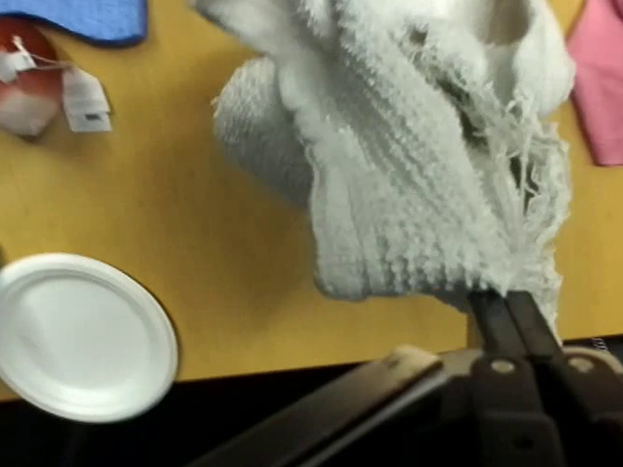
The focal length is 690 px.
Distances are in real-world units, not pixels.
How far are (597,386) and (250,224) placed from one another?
1.559 feet

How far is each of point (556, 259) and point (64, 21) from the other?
412mm

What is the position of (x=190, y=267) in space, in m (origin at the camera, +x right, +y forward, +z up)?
(-0.102, 0.599, -0.030)

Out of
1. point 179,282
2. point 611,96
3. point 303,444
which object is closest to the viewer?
point 303,444

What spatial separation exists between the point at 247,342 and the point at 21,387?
0.656 feet

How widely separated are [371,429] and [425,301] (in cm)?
48.9

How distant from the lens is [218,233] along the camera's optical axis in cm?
58.2

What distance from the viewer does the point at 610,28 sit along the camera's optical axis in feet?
1.542

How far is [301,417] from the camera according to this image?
0.354ft

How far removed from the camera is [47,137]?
0.564 metres

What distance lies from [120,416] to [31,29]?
339 millimetres

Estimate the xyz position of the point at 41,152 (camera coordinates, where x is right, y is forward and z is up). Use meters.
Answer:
(-0.209, 0.569, 0.062)

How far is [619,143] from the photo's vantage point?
1.632 feet

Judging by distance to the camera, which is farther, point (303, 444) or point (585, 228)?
point (585, 228)

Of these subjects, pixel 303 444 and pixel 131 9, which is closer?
pixel 303 444

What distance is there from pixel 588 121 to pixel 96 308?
432 millimetres

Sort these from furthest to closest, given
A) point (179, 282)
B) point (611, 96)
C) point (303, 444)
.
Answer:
point (179, 282)
point (611, 96)
point (303, 444)

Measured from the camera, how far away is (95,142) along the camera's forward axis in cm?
56.1

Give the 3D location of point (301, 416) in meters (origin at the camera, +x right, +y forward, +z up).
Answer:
(-0.002, 0.109, -0.029)

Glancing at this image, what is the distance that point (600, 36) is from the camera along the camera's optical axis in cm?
47.3

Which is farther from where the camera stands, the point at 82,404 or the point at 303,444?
the point at 82,404

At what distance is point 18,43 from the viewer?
47.0 centimetres

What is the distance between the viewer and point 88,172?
1.878 ft
